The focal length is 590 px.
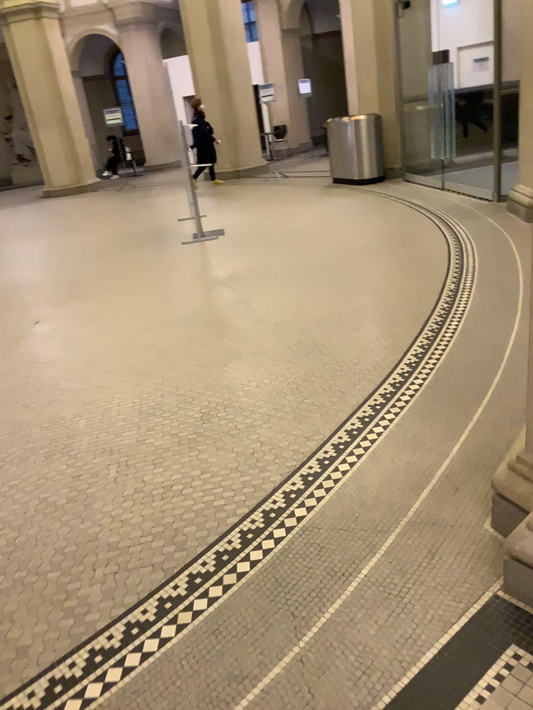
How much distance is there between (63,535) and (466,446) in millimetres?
1593

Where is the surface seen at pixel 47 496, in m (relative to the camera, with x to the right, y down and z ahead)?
(-0.91, 0.62, 2.45)

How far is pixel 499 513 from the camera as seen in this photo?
6.26 ft

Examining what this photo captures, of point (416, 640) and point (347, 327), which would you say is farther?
point (347, 327)

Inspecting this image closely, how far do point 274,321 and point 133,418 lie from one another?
1.41m

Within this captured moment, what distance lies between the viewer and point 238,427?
2.78 m

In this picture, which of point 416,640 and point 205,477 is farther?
point 205,477

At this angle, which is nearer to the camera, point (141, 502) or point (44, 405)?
point (141, 502)

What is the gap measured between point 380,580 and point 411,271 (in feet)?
10.8

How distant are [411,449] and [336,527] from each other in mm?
554

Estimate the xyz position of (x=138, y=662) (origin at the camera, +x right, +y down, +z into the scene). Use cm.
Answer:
(-35, 87, 163)

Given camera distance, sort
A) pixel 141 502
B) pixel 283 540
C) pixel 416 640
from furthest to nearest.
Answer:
pixel 141 502
pixel 283 540
pixel 416 640

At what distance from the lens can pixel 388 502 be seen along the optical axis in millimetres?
2125

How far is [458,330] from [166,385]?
5.74 ft

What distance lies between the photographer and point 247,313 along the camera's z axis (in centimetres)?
431

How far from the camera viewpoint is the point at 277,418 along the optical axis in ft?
9.20

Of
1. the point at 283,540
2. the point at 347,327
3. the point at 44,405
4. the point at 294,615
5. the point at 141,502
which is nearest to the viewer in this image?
the point at 294,615

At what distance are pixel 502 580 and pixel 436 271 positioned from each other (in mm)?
3238

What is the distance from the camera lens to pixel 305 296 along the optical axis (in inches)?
176

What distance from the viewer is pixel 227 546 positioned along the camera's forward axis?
2.02m

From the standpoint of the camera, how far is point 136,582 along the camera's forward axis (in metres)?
1.91

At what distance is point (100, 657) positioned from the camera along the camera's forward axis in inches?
64.8

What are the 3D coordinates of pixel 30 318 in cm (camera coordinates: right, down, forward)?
(-196, -24, 493)
